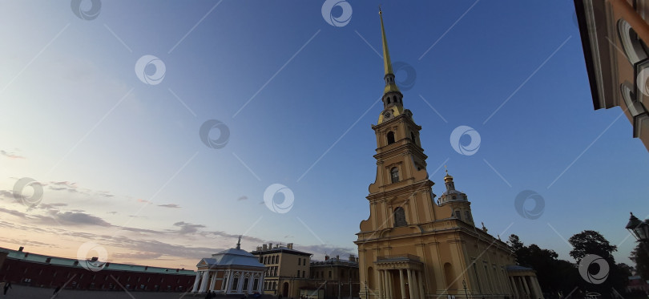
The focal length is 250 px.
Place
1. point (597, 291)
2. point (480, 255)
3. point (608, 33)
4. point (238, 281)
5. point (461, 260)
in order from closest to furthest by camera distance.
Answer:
point (608, 33), point (461, 260), point (480, 255), point (238, 281), point (597, 291)

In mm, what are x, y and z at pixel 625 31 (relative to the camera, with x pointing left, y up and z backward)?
(-7820, 3061, -6582)

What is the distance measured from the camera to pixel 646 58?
6051 millimetres

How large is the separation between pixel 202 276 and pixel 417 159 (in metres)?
36.5

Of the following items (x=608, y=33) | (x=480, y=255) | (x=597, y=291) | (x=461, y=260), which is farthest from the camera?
(x=597, y=291)

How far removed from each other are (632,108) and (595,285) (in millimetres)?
61890

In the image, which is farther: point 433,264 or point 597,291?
point 597,291

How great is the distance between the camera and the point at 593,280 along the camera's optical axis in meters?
47.0

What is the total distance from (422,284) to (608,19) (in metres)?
23.0

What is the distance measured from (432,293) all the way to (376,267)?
5.22 metres

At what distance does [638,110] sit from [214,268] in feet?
144

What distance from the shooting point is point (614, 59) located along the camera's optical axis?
8211mm

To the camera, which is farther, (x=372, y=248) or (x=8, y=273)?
(x=8, y=273)

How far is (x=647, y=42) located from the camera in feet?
16.1

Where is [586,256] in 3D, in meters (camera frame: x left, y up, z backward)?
(-51.68, -21.15, -49.88)

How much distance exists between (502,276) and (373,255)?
1870cm

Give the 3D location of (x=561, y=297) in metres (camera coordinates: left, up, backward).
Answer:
(-39.68, -24.84, -42.44)

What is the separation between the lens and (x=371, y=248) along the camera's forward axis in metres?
28.3

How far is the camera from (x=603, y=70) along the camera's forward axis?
29.2 ft

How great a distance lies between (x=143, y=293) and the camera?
4019cm

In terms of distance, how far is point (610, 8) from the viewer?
6773mm

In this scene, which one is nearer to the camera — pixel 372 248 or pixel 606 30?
pixel 606 30

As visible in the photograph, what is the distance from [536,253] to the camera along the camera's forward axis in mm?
51062
